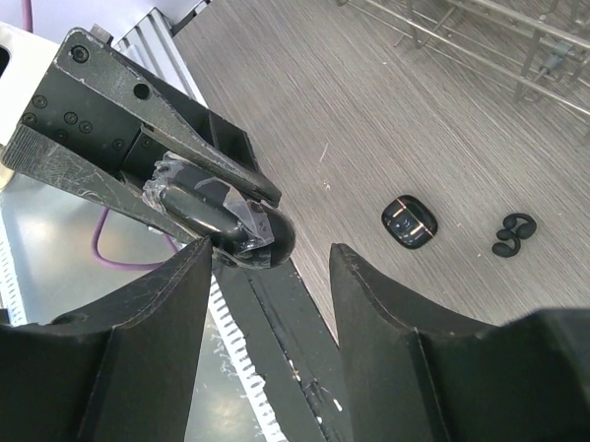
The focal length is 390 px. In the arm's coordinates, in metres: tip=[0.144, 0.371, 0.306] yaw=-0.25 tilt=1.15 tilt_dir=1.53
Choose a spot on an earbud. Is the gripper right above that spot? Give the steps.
Earbud: pixel (501, 249)
Spot straight below the gripper: (269, 251)
Gap right in the picture ≈ 0.104 m
Gap up in the picture ≈ 0.026 m
Picture right, in the arm's axes = (cos(yaw), sin(yaw)) = (cos(-0.25), sin(-0.25)) = (0.969, -0.247)
Picture up, in the arm's axes = (-sin(yaw), cos(yaw)) = (0.247, 0.969)
Move = gap right × picture right + gap up × picture up = 0.104 × (0.969, -0.247) + 0.026 × (0.247, 0.969) = (0.107, 0.000) m
Goal = tip + move = (0.144, 0.371) + (0.107, 0.000) = (0.251, 0.371) m
Distance to move = √(0.107² + 0.000²) = 0.107 m
Lined up (within 0.02 m)? 0.107 ≥ 0.02, so no
